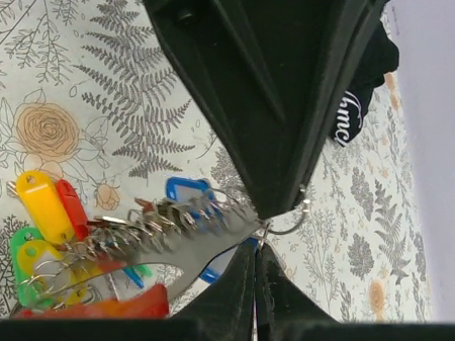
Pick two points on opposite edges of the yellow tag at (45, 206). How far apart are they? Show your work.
Physical size ~ 1.8 cm
Opposite edges: (29, 214), (60, 199)
Size in the image = sqrt((60 - 29)**2 + (214 - 199)**2) = 34 px
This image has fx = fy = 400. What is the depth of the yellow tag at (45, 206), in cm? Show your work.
Depth = focal length * physical size / size in the image = 400 * 1.8 / 34 = 21.2 cm
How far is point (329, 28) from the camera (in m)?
0.109
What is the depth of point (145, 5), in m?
0.123
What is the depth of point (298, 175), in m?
0.135
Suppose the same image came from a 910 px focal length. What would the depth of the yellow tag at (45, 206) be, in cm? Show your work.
Depth = focal length * physical size / size in the image = 910 * 1.8 / 34 = 48.2 cm
